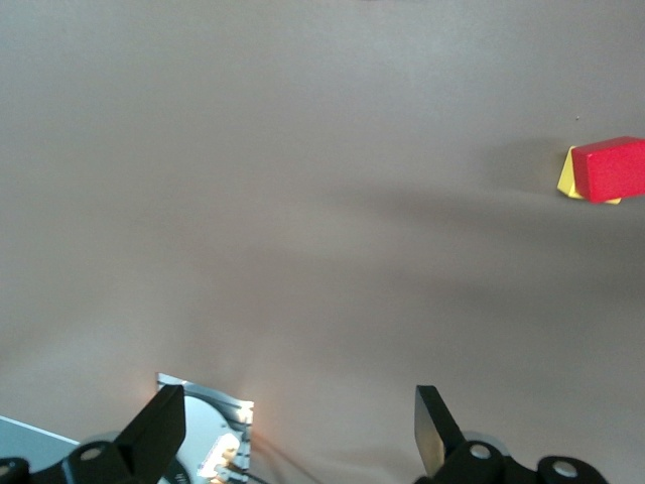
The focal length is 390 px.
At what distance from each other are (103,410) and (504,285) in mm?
814

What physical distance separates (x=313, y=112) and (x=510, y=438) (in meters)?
0.555

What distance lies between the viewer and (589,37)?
403 mm

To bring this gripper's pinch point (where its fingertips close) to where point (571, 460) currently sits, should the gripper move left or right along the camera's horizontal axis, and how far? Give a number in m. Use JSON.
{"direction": "right", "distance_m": 0.072}

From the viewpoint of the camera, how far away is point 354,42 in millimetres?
459

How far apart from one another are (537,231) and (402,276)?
0.584 ft

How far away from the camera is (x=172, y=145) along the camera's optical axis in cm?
56.2

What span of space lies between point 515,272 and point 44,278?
79.8 cm

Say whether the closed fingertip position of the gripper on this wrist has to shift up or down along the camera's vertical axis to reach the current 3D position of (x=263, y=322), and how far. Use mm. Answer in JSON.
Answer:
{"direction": "down", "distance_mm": 59}

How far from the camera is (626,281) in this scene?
1.552 feet

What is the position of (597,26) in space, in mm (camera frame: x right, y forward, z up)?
(279, 398, 225)

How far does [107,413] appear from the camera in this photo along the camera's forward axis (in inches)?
31.88

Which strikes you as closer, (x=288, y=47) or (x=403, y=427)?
(x=288, y=47)

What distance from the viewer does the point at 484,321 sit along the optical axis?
1.756 ft

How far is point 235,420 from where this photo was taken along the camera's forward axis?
2.362 ft

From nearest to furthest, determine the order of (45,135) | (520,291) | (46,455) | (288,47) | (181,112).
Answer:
(288,47), (520,291), (181,112), (45,135), (46,455)

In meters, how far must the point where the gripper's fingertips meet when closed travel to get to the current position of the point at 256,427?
0.622

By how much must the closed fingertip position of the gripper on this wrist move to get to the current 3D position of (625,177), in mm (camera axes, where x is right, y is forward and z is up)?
(286, 192, 125)

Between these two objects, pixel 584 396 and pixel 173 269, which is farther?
pixel 173 269

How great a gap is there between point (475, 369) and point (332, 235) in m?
0.284

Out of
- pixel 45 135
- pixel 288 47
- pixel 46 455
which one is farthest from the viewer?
pixel 46 455

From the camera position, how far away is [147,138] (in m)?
0.568

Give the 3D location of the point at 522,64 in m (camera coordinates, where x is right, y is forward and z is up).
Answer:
(0.216, 0.425, 0.200)

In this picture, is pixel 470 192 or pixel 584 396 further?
pixel 584 396

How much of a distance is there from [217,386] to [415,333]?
375 millimetres

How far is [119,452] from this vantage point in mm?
108

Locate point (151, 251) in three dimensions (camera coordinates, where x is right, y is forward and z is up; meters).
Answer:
(-0.284, 0.636, -0.009)
